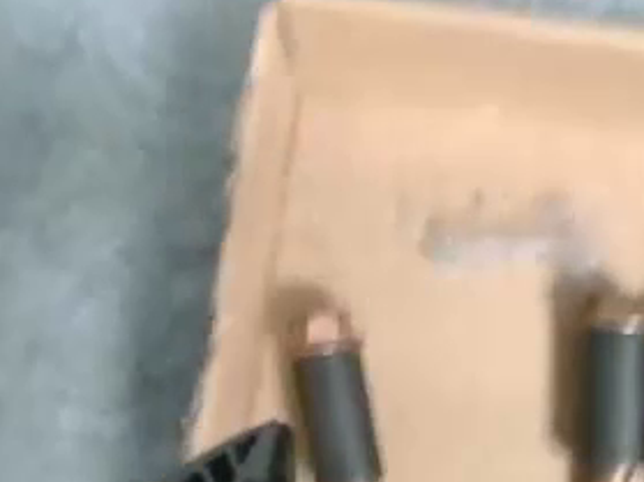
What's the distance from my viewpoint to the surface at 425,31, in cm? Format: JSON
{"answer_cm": 23.5}
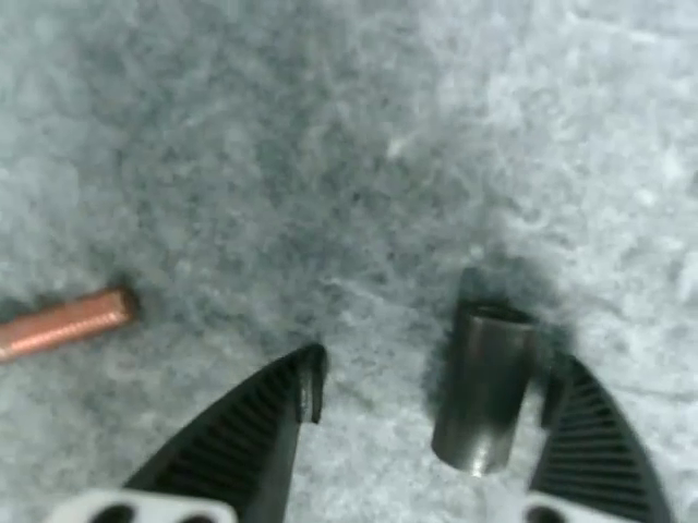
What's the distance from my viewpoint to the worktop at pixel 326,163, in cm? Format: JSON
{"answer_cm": 11.4}
